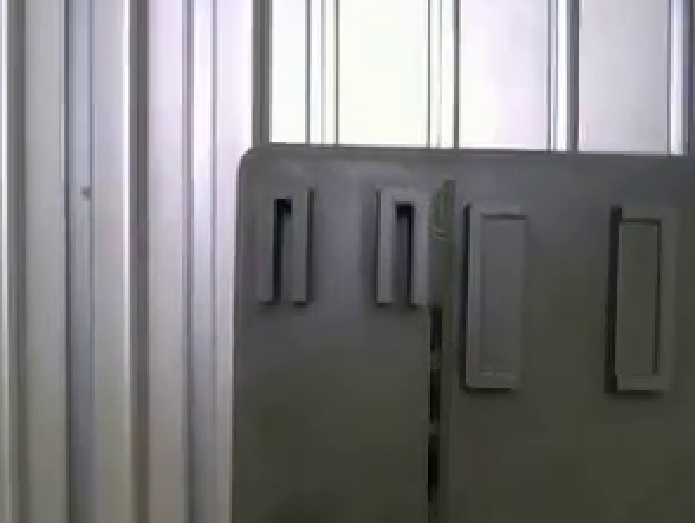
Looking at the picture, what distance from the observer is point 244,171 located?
0.300 meters

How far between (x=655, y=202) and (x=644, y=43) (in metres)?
0.053

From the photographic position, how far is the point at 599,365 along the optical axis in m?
0.297

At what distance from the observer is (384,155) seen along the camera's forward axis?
11.81 inches

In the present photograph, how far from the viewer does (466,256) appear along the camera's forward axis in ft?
0.968

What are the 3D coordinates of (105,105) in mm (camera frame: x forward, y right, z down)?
(304, -78, -50)

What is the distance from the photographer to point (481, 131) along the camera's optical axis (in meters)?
0.305

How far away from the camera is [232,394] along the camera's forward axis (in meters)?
0.298

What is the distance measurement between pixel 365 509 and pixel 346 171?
109mm

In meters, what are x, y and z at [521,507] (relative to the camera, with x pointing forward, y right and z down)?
(0.297, 0.056, 0.080)

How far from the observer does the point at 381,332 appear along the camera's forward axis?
298mm

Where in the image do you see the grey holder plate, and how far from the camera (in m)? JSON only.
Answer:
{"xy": [599, 483], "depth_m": 0.297}

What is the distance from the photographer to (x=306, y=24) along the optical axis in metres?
0.306

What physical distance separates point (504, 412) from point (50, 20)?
19.4cm

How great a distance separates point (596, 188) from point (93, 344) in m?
0.170
